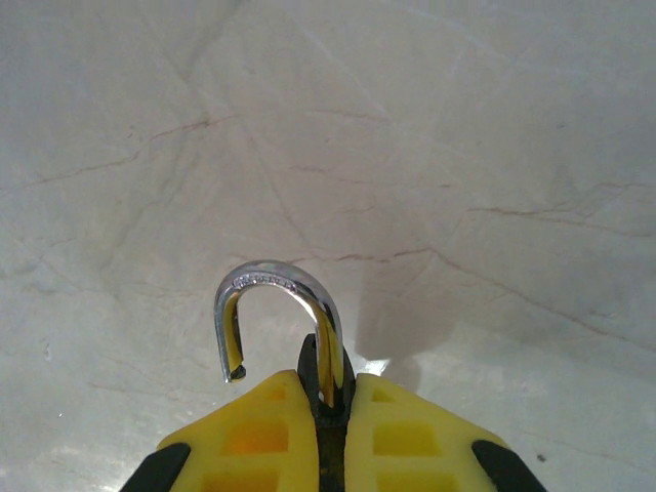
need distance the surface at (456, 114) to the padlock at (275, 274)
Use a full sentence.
A straight line from the surface at (456, 114) to the padlock at (275, 274) would be 6.1 cm long.
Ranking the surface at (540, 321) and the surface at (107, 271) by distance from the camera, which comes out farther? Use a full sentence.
Between the surface at (107, 271) and the surface at (540, 321), the one that lies farther from the camera is the surface at (107, 271).
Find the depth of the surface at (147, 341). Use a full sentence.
The depth of the surface at (147, 341) is 17.0 cm.
